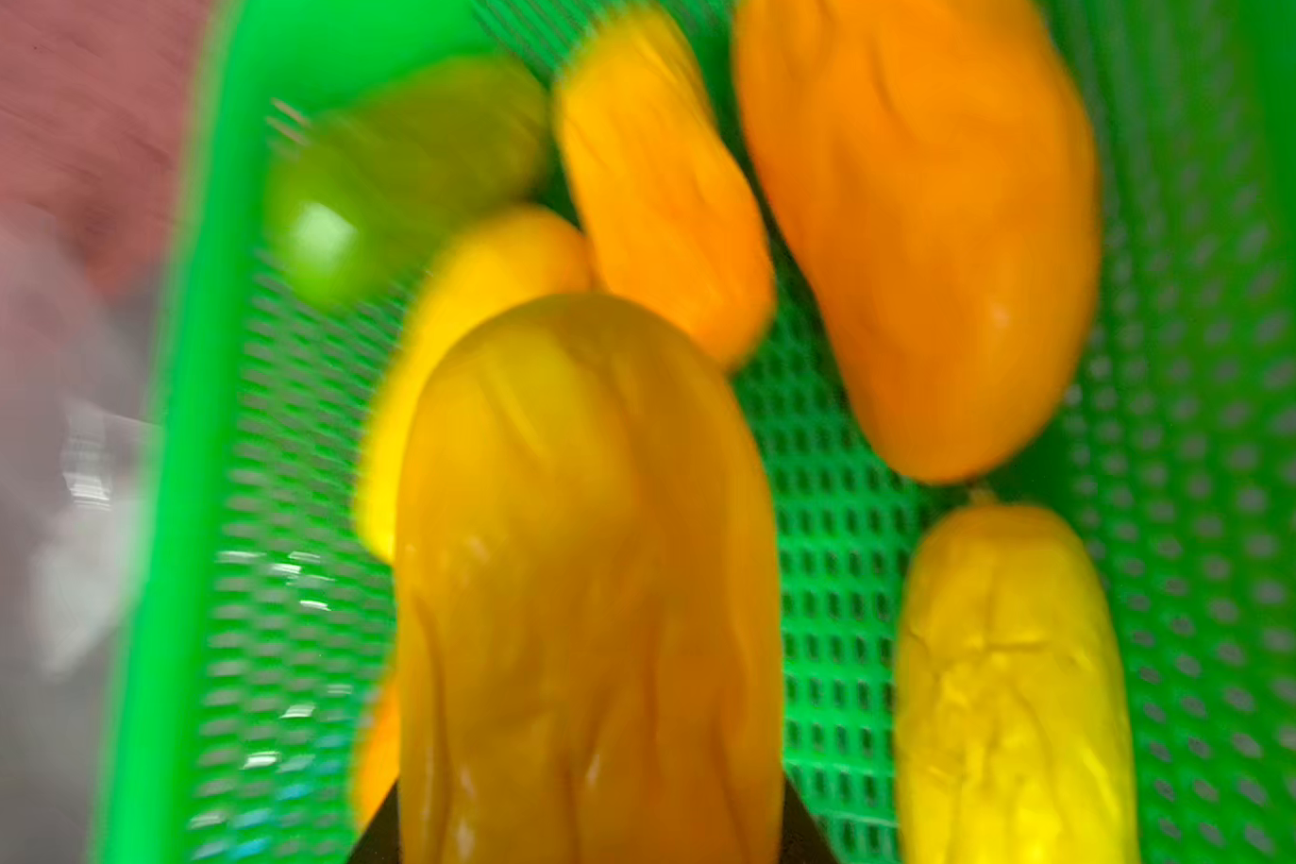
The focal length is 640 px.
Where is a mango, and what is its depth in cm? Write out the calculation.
Pixel: (586, 636)
Edges: (397, 647), (779, 638)
Apparent size = √((779 − 397)² + (647 − 638)²) = 382 px
Actual size ≈ 4.6 cm
Depth = focal length × actual size / apparent size = 640 × 4.6 / 382 = 7.7 cm
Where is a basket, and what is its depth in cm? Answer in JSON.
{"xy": [165, 559], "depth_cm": 17.8}
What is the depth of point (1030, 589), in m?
0.147
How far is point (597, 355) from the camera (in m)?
0.078
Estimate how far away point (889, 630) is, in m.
0.188
